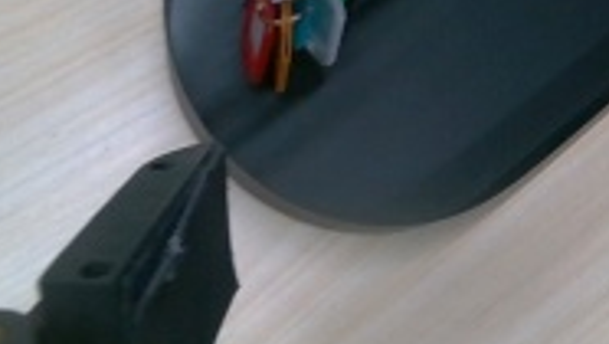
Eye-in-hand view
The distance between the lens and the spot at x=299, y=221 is twenty-six centimetres.
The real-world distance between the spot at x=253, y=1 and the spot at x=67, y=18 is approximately seven centimetres.
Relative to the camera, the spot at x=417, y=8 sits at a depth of twenty-eight centimetres.
